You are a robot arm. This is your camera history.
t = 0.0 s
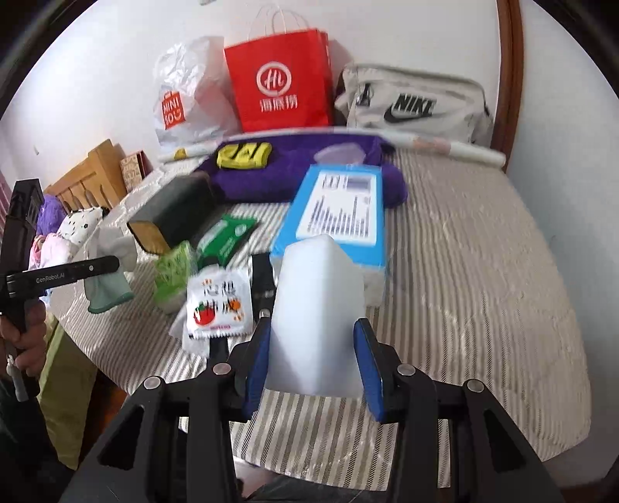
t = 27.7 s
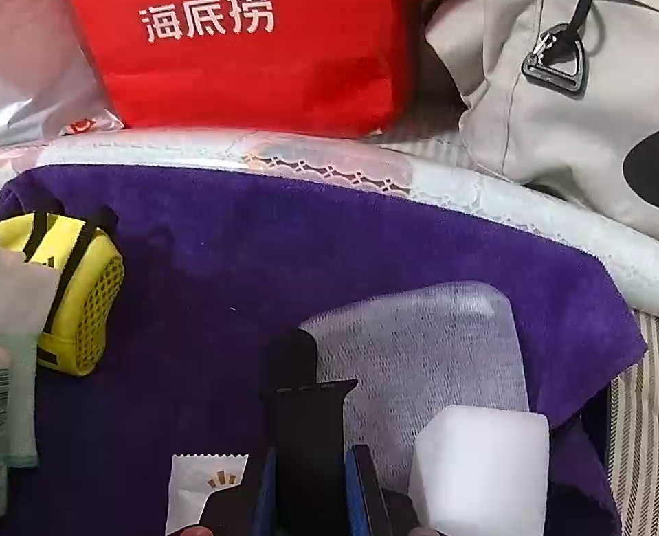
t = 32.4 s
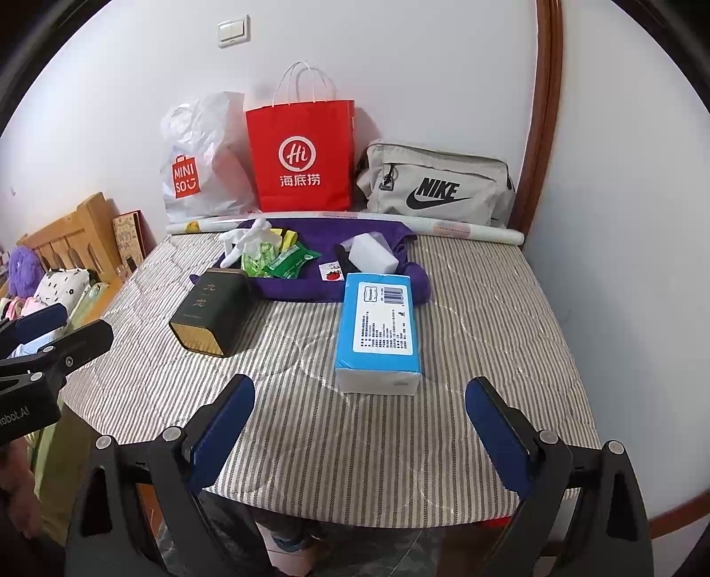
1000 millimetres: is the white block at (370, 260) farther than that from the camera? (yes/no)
No

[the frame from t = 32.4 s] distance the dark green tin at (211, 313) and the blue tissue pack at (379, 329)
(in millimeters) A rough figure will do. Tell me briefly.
Roughly 215 millimetres.

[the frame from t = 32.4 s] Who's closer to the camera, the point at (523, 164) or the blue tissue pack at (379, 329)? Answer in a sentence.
The blue tissue pack at (379, 329) is nearer the lens.

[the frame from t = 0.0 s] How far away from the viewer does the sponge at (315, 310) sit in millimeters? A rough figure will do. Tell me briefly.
Looks like 98 millimetres.

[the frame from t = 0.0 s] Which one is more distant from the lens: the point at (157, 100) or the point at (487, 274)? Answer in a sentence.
The farther one is the point at (157, 100).

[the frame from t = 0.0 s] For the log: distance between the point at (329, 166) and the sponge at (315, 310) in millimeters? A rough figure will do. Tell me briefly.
~219 millimetres

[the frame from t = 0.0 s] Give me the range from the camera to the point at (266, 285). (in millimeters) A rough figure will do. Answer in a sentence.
Its depth is about 234 millimetres.

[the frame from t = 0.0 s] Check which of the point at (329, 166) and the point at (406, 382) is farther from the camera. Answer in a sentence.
My answer is the point at (329, 166).

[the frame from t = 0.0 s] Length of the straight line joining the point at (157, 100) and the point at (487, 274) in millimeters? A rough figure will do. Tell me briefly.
About 808 millimetres.

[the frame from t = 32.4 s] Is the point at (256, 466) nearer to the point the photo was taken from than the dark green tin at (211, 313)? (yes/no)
Yes

